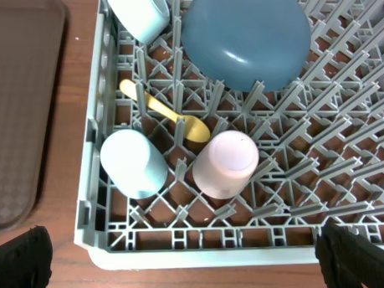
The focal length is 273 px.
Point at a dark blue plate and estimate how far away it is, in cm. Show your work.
Position in the image: (244, 38)
Edges: (183, 46), (309, 46)
Span in pixels = 309 − 183 = 126 px
True span ≈ 17.8 cm
Distance from the camera = focal length × true span ÷ span in pixels = 273 × 17.8 ÷ 126 = 38.6 cm
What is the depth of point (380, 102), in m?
0.43
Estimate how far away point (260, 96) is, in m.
0.43
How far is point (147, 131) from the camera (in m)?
0.41
